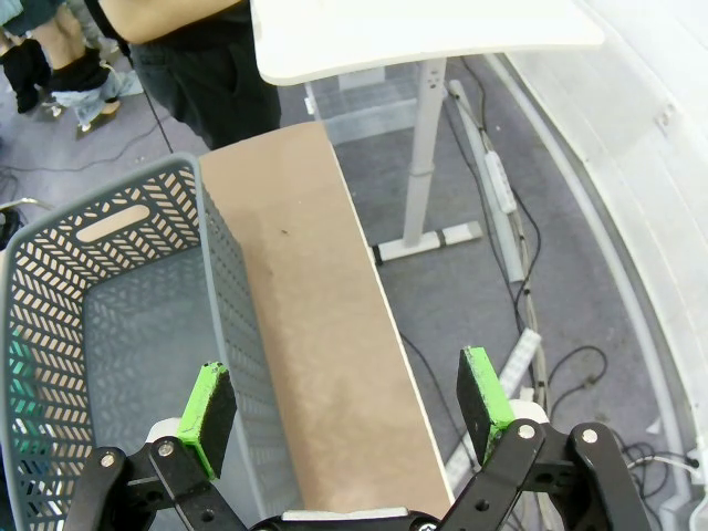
is pixel column 454, row 115 nearer to camera compared to the table strip at column 321, row 333
=> nope
What's the depth of pixel column 31, row 202 in this frame (m)?
=> 1.48m
Pixel column 47, row 246 — depth (m)?
=> 0.31m
From the camera, how far is pixel column 424, row 270 (m)?
=> 1.33m
How far into the scene is pixel column 27, row 306, counting from the camera (m)?
=> 0.29m
Please tell me whether pixel column 345, row 79 or pixel column 438, row 309 is farther from the camera.
=> pixel column 345, row 79
